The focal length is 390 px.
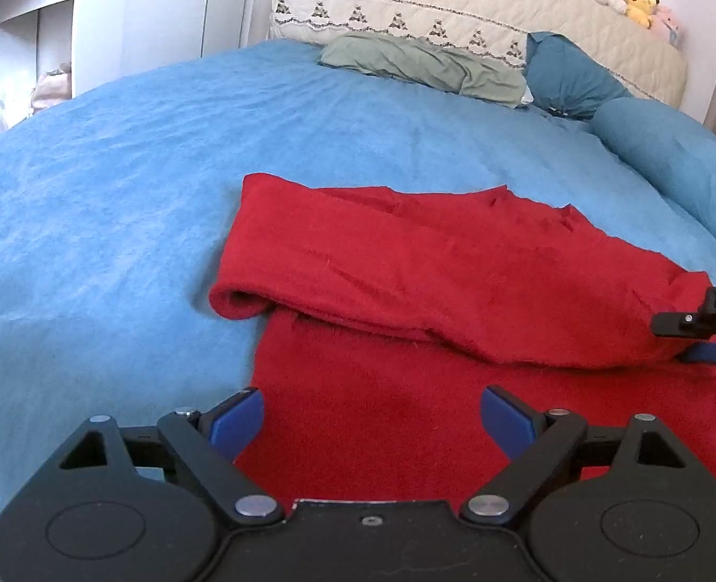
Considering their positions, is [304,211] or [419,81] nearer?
[304,211]

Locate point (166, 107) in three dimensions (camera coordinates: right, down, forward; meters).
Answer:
(-0.264, -0.252, 0.452)

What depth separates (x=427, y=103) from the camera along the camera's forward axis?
2.474 ft

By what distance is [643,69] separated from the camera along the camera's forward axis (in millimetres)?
1117

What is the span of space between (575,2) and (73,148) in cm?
170.6

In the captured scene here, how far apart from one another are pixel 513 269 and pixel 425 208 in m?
0.10

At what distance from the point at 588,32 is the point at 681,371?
156.9 cm

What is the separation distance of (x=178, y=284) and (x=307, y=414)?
0.10m

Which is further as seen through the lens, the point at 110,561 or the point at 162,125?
the point at 162,125

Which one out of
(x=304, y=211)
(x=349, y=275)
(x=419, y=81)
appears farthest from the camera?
(x=419, y=81)

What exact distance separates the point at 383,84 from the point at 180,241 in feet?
2.67

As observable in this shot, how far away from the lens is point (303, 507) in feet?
0.20

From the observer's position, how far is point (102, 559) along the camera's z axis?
0.131ft

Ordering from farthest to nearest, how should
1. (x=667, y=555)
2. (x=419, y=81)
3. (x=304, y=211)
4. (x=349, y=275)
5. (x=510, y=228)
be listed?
(x=419, y=81) → (x=510, y=228) → (x=304, y=211) → (x=349, y=275) → (x=667, y=555)

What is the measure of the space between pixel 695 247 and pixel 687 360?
0.36 m

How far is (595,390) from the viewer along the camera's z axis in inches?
7.38

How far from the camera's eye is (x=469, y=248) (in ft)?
0.87

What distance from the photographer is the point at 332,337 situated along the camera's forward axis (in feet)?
0.62

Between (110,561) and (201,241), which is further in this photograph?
(201,241)

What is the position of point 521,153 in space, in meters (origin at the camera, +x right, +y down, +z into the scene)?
(0.260, -0.224, 0.569)

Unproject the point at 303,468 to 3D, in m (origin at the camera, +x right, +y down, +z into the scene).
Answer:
(-0.021, 0.065, 0.135)

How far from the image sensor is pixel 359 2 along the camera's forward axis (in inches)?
48.10

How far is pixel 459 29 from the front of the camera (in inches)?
47.76
